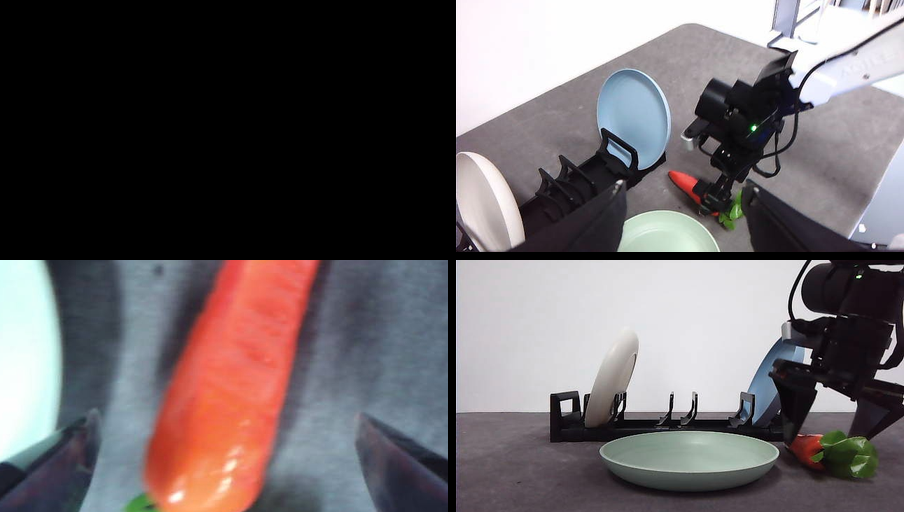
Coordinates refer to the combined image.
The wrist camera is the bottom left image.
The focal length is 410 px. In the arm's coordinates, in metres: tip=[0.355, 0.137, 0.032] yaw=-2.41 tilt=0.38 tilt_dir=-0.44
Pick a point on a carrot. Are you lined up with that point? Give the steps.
Carrot: pixel (245, 347)
Spot straight below the gripper: (228, 424)
Gap right in the picture: about 0.006 m
Gap up in the picture: about 0.026 m
Picture right, in the arm's axes = (cos(yaw), sin(yaw)) = (cos(-2.41), sin(-2.41)) = (-0.744, -0.668)
Picture up, in the arm's axes = (-sin(yaw), cos(yaw)) = (0.668, -0.744)
Move = gap right * picture right + gap up * picture up = 0.006 * (-0.744, -0.668) + 0.026 * (0.668, -0.744) = (0.013, -0.023) m
Target = tip + move = (0.355, 0.137) + (0.013, -0.023) = (0.368, 0.114) m
Distance to move = sqrt(0.013^2 + (-0.023)^2) = 0.026 m
Lined up (within 0.02 m)? 0.026 >= 0.02, so no
